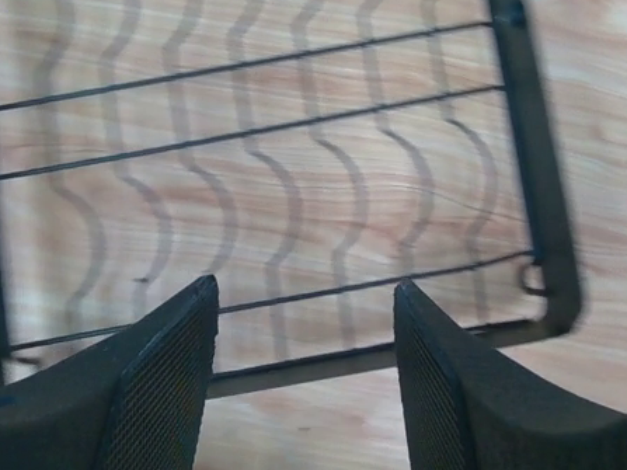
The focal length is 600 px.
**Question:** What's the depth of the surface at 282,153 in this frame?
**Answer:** 34.3 centimeters

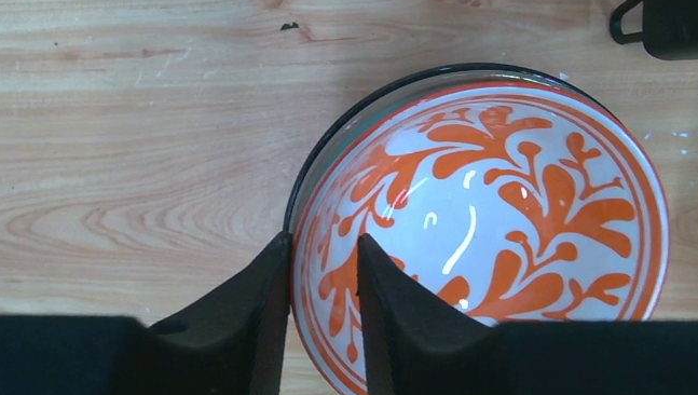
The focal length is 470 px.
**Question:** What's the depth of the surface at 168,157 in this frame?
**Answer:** 22.3 centimeters

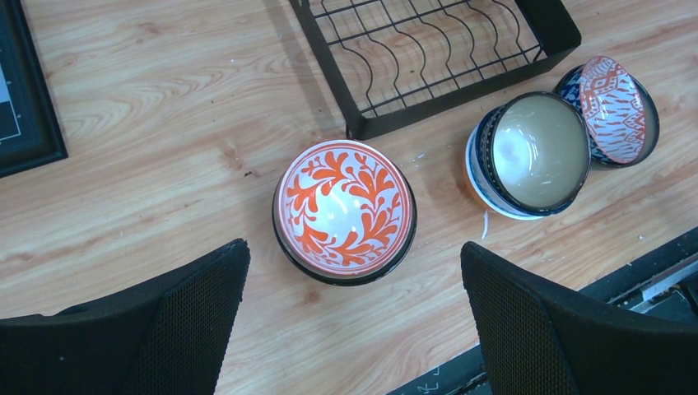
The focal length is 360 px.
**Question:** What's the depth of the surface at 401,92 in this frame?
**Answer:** 42.7 centimeters

